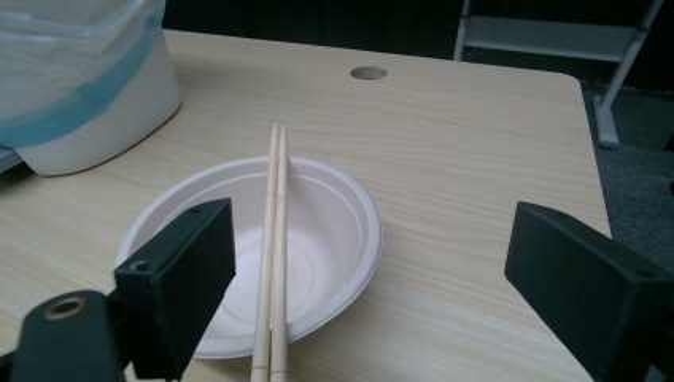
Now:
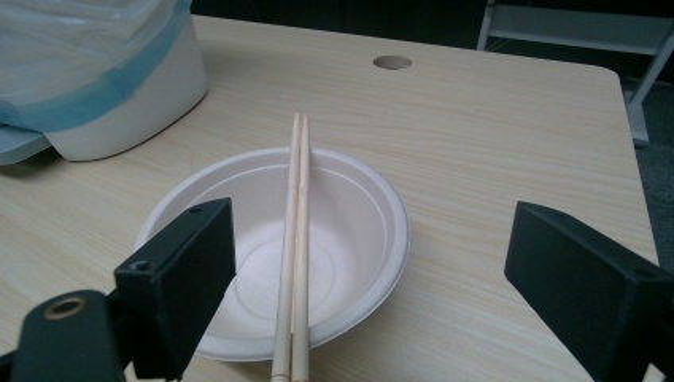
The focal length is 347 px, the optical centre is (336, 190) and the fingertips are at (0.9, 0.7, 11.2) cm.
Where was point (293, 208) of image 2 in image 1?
[271, 214]
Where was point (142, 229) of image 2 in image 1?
[124, 241]
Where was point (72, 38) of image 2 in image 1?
[43, 56]
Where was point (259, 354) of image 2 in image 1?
[240, 350]
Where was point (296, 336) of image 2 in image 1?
[275, 332]
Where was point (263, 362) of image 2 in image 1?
[243, 359]
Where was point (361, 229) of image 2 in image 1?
[338, 233]
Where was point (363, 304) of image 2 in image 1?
[338, 300]
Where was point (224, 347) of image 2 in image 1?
[207, 346]
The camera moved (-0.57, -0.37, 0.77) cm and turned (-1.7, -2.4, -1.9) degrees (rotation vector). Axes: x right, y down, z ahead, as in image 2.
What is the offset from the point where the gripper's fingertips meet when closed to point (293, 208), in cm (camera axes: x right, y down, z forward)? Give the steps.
Same point in image 1: (271, 214)
Lens distortion: small
With the camera's turn undone = (271, 214) rotated by (1.7, 2.4, 1.9) degrees = (285, 202)
Disparity in x = 285 − 293 = -8 px, too small to triangulate
Depth by eye ≈ 17.1 cm
Right of the camera = (x − centre x) × depth ÷ focal length = (293 − 336) × 17.1 ÷ 347 = -2.1 cm
Down from the camera = (y − centre y) × depth ÷ focal length = (208 − 190) × 17.1 ÷ 347 = 0.9 cm
Offset = (right, down, depth) − fingertips = (-2.1, 0.9, 17.1) − (0.9, 0.7, 11.2) = (-3.0, 0.2, 5.9) cm
Between the fingers? no
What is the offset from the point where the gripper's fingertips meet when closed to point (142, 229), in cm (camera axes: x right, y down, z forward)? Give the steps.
Same point in image 1: (124, 241)
Lens distortion: small
With the camera's turn undone = (124, 241) rotated by (1.7, 2.4, 1.9) degrees = (143, 223)
Disparity in y = 223 − 229 = -6 px, too small to triangulate
Depth by eye ≈ 17.2 cm
Right of the camera = (x − centre x) × depth ÷ focal length = (142 − 336) × 17.2 ÷ 347 = -9.6 cm
Down from the camera = (y − centre y) × depth ÷ focal length = (229 − 190) × 17.2 ÷ 347 = 1.9 cm
Offset = (right, down, depth) − fingertips = (-9.6, 1.9, 17.2) − (0.9, 0.7, 11.2) = (-10.5, 1.2, 6.0) cm
Between the fingers? no
